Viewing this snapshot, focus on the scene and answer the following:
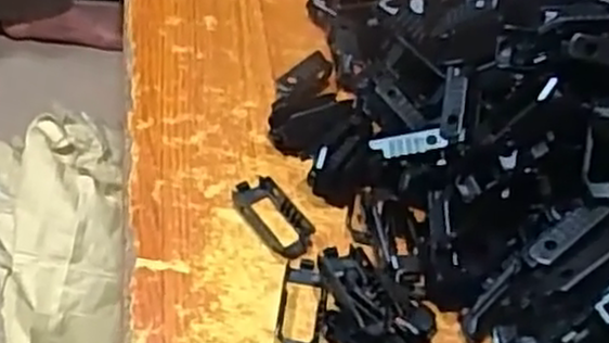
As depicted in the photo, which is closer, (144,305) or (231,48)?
(144,305)

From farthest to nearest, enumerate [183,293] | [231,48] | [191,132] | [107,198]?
[107,198] > [231,48] > [191,132] > [183,293]

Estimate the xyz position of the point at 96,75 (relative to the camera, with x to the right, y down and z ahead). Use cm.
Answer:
(-32.4, -15.0, 124.0)

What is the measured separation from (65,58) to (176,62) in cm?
81.9

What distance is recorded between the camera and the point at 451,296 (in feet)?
1.32

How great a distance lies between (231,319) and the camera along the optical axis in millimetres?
387

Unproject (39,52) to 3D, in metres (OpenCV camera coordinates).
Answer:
(-0.414, -0.185, 1.237)

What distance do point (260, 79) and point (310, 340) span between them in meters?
0.17

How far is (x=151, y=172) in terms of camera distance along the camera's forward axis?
17.06 inches

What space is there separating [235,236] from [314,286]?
0.160 feet

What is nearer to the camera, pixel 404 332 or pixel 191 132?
pixel 404 332

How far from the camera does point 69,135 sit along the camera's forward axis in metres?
0.88

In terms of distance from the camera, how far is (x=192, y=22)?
514 millimetres

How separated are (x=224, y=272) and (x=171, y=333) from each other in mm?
43

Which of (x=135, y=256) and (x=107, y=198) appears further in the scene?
(x=107, y=198)

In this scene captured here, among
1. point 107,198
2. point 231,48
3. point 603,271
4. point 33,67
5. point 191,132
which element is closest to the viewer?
point 603,271

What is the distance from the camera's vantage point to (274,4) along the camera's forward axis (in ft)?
1.75

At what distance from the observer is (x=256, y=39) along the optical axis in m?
0.51

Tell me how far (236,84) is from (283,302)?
14.8 centimetres

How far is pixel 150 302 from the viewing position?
0.39 metres

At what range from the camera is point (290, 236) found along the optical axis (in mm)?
422

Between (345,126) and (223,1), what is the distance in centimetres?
14.5

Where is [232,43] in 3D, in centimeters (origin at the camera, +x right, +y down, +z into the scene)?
(-4.6, -8.0, 50.4)
